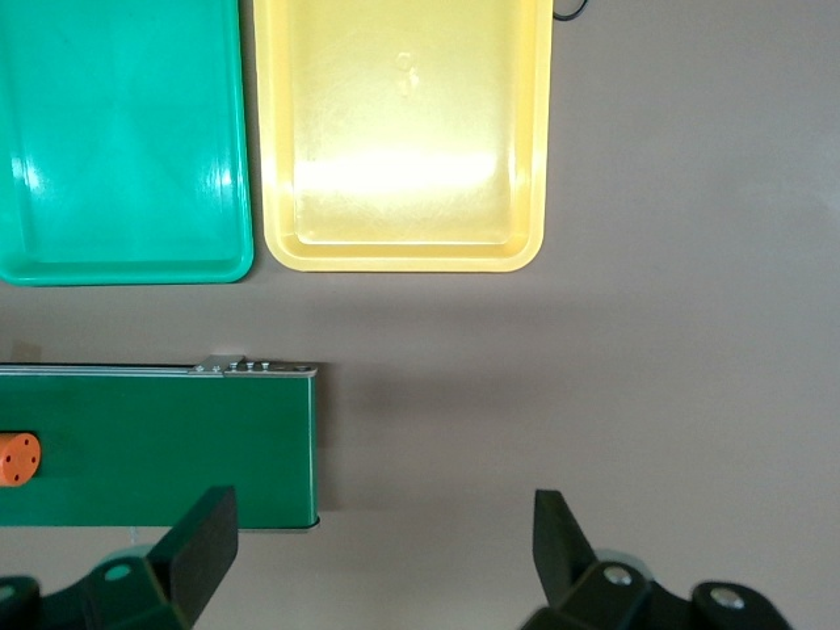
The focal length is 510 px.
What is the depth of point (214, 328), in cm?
52.0
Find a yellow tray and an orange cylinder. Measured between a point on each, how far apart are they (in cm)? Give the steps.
Yellow tray: pixel (403, 110), depth ≈ 48.8 cm
Orange cylinder: pixel (19, 446), depth ≈ 44.5 cm
Offset across the image ≈ 46.1 cm
Depth offset = 48.8 - 44.5 = 4.3 cm
Straight-line distance = √(offset across the image² + depth offset²) = √(46.1² + 4.3²) = 46.3 cm
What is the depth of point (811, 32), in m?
0.485
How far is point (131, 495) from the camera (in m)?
0.472
